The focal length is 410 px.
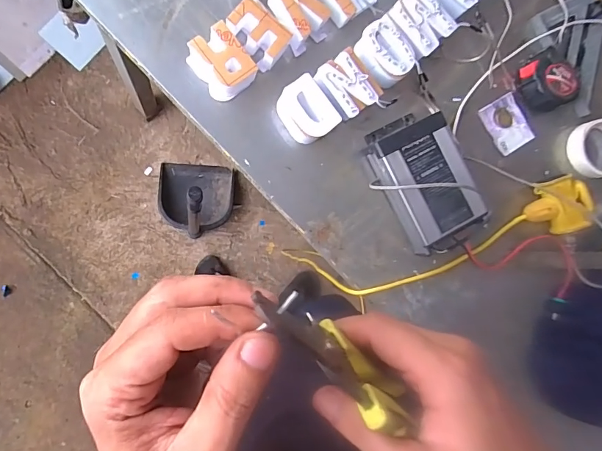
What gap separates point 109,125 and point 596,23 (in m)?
1.238

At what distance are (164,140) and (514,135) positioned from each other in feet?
3.198

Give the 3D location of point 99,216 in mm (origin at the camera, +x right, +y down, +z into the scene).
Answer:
(-653, -30, 1257)

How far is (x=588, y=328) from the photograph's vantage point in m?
0.686

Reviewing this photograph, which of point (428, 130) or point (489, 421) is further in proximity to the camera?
point (428, 130)

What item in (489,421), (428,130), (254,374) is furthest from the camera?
(428,130)

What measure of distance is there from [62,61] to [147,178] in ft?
1.583

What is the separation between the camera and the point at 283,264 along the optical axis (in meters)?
1.397

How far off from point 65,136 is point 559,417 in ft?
4.575

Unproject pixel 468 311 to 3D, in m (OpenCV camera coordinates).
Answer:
(0.249, 0.129, 0.667)

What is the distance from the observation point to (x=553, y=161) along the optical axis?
73.7 centimetres

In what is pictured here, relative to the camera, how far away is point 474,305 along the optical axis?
669 millimetres

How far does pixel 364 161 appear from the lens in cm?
64.2

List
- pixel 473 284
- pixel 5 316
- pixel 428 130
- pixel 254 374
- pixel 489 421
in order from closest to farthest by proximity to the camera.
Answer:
pixel 254 374, pixel 489 421, pixel 428 130, pixel 473 284, pixel 5 316

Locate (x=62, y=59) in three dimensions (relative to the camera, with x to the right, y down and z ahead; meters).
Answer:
(-0.790, -0.549, 1.249)

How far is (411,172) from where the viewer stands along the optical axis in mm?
599

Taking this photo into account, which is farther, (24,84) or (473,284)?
(24,84)

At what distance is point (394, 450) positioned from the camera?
20.8 centimetres

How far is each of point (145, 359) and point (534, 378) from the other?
69.2 cm

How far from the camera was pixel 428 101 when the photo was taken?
65.6 cm

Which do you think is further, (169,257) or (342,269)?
(169,257)

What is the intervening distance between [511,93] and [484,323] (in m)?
0.372

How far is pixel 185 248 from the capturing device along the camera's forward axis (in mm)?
1303
